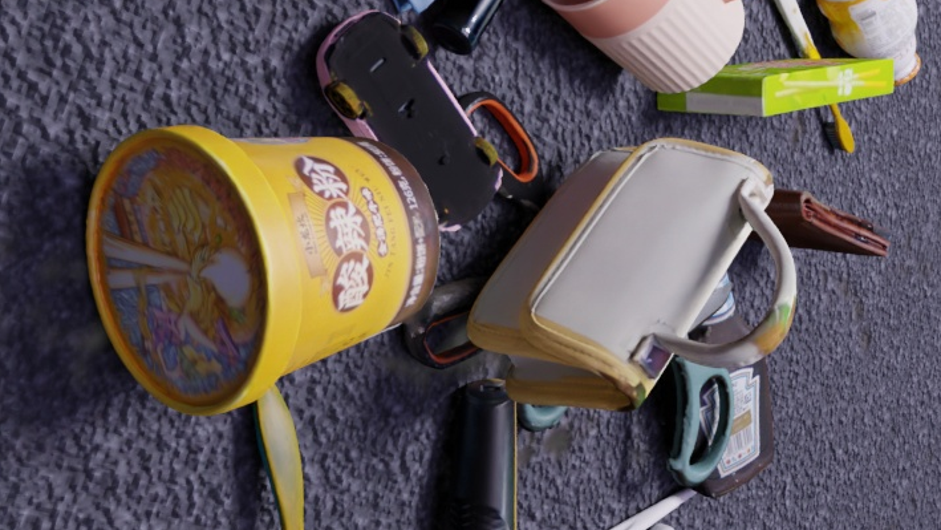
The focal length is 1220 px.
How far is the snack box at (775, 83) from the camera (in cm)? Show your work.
Edge pixels: (656, 98), (894, 76)
True size ≈ 15.9 cm
Size in pixels = √((894 − 656)² + (98 − 76)²) = 239 px
Distance = focal length × true size / size in pixels = 1220 × 15.9 / 239 = 81.2 cm
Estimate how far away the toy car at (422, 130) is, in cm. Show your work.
Edge pixels: (338, 24), (482, 211)
True size ≈ 12.0 cm
Size in pixels = √((482 − 338)² + (211 − 24)²) = 236 px
Distance = focal length × true size / size in pixels = 1220 × 12.0 / 236 = 62.0 cm
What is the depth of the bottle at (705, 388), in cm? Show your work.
Edge pixels: (725, 277), (742, 484)
True size ≈ 14.1 cm
Size in pixels = √((742 − 725)² + (484 − 277)²) = 208 px
Distance = focal length × true size / size in pixels = 1220 × 14.1 / 208 = 82.7 cm
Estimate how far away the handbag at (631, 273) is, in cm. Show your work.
Edge pixels: (473, 304), (796, 302)
True size ≈ 16.9 cm
Size in pixels = √((796 − 473)² + (304 − 302)²) = 323 px
Distance = focal length × true size / size in pixels = 1220 × 16.9 / 323 = 63.8 cm
